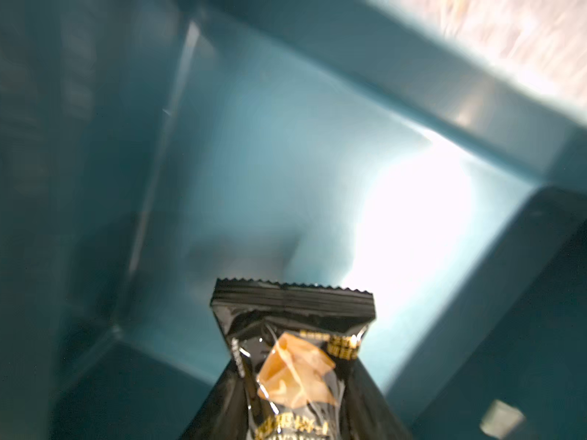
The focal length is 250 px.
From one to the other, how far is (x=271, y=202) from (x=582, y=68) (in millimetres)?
140

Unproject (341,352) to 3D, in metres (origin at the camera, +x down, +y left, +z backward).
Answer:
(0.034, -0.013, -0.066)

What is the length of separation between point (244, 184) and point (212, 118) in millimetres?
33

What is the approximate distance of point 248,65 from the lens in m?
0.11

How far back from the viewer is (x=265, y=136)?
0.12 meters

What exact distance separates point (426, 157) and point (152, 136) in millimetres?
131

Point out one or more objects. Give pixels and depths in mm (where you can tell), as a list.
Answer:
- black cookie packet (295, 362)
- drawer (286, 153): 121 mm

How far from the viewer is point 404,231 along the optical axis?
124mm

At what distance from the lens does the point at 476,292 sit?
0.415 ft

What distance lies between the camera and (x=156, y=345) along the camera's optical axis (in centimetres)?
15.5

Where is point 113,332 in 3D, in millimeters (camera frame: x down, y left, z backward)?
(65, 111, -150)

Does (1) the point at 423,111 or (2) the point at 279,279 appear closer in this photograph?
(1) the point at 423,111

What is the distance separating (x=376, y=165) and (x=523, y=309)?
0.10 meters

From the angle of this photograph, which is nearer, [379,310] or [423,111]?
[423,111]

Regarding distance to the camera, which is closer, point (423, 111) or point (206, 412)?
point (206, 412)

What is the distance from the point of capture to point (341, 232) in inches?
5.04

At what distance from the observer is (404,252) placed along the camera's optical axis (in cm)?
12.6

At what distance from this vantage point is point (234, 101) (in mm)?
116
